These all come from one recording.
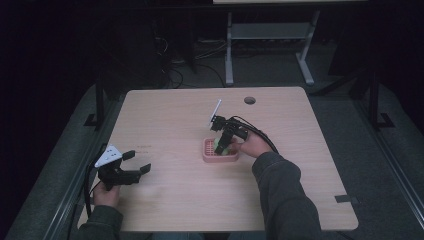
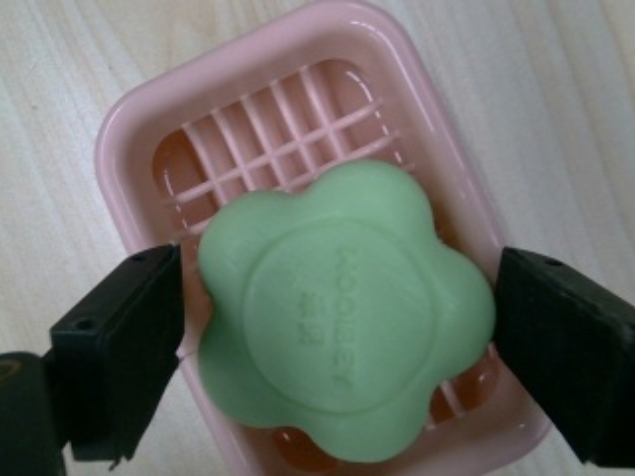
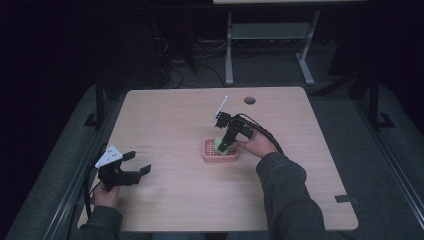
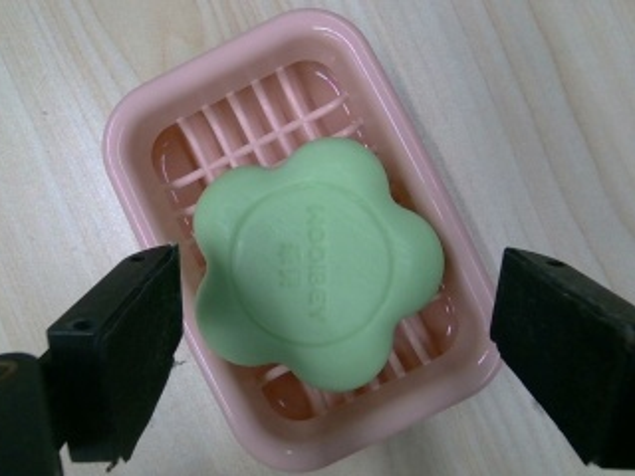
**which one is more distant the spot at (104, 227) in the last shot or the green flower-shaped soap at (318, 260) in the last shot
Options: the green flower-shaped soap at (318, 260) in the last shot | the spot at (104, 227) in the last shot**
the spot at (104, 227) in the last shot

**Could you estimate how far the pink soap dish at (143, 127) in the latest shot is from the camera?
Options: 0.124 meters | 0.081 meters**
0.124 meters

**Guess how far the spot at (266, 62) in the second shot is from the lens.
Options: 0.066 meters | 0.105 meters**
0.105 meters

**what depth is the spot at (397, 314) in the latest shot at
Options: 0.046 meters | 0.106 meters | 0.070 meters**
0.106 meters

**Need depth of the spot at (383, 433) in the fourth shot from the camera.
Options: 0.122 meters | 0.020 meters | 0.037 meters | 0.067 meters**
0.122 meters

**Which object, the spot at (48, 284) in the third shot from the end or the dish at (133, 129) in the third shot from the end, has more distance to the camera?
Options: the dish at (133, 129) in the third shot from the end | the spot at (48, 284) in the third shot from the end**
the spot at (48, 284) in the third shot from the end

